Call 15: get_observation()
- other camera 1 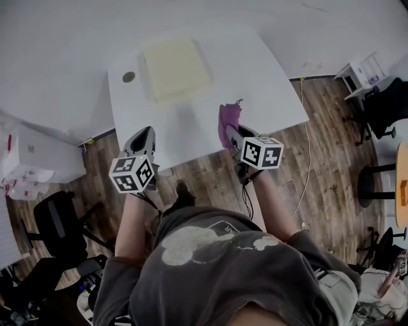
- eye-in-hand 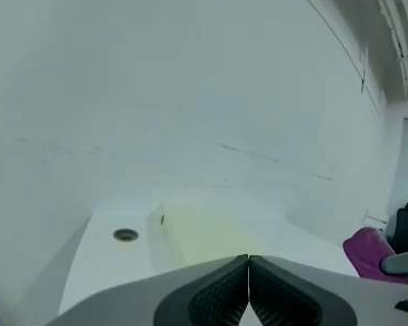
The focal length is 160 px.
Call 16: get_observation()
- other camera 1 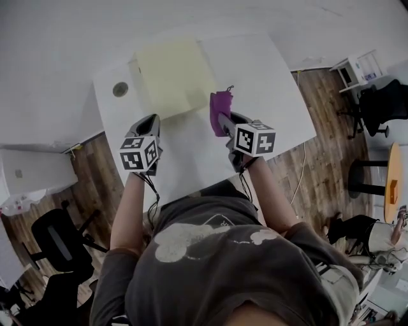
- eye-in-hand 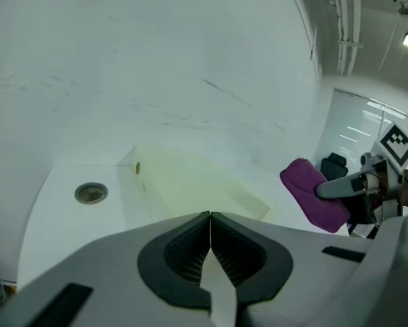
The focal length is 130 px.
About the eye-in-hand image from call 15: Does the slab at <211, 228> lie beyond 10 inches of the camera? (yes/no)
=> Yes.
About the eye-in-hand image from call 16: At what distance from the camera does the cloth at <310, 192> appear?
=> 6.8 inches.
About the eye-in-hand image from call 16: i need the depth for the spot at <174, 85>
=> Depth: 12.6 inches.
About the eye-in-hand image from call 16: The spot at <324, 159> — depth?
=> 72.3 inches, roughly.
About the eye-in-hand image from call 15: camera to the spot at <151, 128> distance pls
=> About 21.3 inches from the camera.
